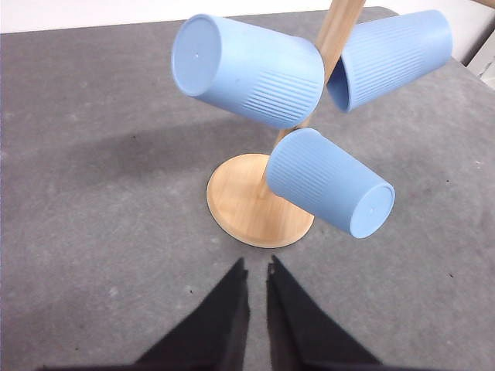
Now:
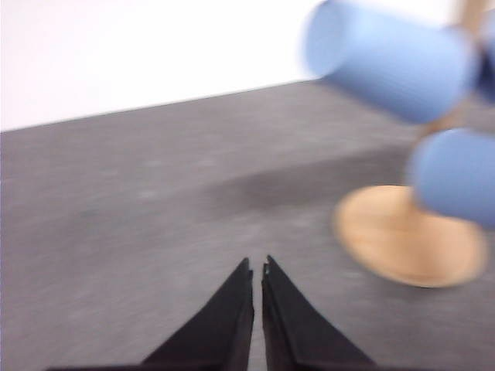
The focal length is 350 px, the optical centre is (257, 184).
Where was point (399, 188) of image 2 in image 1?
[265, 158]
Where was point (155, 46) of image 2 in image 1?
out of view
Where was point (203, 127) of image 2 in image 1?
[68, 70]
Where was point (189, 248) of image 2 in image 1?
[52, 220]
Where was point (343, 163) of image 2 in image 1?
[218, 126]
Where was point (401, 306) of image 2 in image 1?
[250, 267]
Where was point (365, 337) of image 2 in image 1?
hidden
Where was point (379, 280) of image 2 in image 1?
[236, 244]
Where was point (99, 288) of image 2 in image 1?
out of view
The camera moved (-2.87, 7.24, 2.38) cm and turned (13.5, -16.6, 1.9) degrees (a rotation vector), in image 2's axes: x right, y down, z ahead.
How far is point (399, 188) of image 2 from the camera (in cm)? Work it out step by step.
Match in image 1: (265, 158)
Lens distortion: small
Corrected for the turn = (265, 158) rotated by (-13.5, 16.6, -1.9) degrees = (372, 240)
Parallax in y = 240 - 188 = 52 px
Pixels from centre = 240 - 184 = 56 px
Depth = (focal length * move down - pixels from centre * move ahead) / parallax = (350 * 7.24 - 56 * 2.38) / 52 = (2534 - 133.28) / 52 = 2400.72 / 52 = 46.2 cm
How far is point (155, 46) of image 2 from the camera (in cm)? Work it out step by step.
Match in image 1: out of view, so can't triangulate
Depth by eye ~ 63.4 cm
